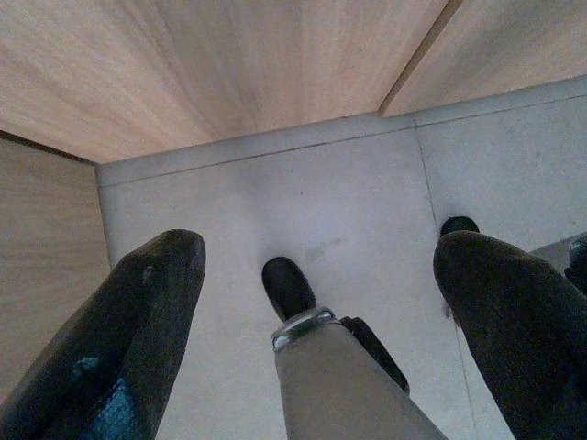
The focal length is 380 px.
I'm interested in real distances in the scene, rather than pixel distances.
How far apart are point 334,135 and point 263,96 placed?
21.4cm

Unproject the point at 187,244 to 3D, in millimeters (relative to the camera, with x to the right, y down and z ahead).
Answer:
(-26, 6, 91)

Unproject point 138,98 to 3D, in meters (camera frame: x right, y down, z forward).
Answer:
(-0.165, -0.126, 0.392)

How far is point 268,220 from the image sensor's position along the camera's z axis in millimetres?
646

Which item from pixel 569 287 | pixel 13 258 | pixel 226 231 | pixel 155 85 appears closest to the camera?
pixel 569 287

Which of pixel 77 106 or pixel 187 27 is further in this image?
pixel 77 106

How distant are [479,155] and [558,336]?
2.192ft

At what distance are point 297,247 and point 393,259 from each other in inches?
6.67

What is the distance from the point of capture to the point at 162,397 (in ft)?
0.241

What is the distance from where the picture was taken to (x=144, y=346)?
6.3 cm

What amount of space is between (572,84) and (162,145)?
0.715m

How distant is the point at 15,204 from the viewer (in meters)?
0.432

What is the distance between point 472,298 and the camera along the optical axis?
0.083 metres

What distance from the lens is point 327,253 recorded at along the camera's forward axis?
0.648 metres

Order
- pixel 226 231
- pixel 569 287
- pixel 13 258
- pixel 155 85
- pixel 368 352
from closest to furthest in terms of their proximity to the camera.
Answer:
1. pixel 569 287
2. pixel 368 352
3. pixel 155 85
4. pixel 13 258
5. pixel 226 231

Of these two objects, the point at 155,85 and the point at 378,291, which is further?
the point at 378,291

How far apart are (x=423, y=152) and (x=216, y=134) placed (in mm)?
354

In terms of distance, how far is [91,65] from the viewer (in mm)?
310

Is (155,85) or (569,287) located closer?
(569,287)

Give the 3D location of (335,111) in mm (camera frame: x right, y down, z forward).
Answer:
(63, -166, 577)

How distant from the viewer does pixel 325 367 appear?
0.777 feet

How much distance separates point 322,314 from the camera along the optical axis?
1.142 feet

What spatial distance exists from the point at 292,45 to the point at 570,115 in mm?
585
